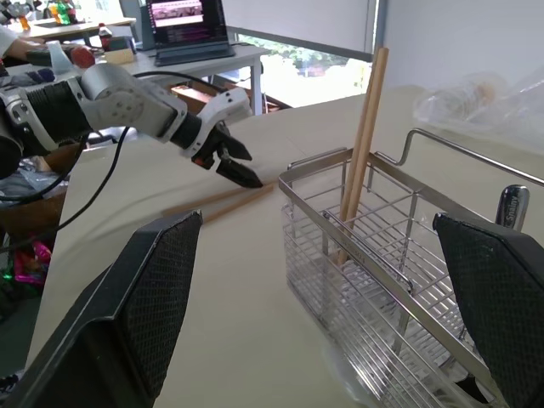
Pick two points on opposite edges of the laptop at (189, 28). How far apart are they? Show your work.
Physical span ≈ 27.0 cm
Edges: (153, 33), (225, 24)
Apparent span = √((225 - 153)² + (33 - 24)²) = 73 px
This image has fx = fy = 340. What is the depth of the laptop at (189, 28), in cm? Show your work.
Distance from the camera = focal length × physical span / apparent span = 340 × 27.0 / 73 = 125.8 cm
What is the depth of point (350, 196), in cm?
29.3
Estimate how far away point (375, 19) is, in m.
1.010
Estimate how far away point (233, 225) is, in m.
0.451
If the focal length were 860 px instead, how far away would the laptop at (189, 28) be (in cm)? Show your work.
Distance from the camera = focal length × physical span / apparent span = 860 × 27.0 / 73 = 318.1 cm
